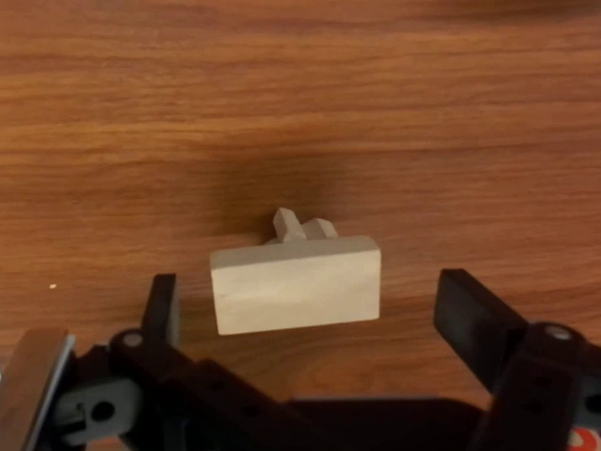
From the image, the width of the rectangular block is estimated at 1.2 inches.
The actual length of the rectangular block is close to 2.2 inches.
Along the camera's viewing axis, the rectangular block is 6.4 inches out.
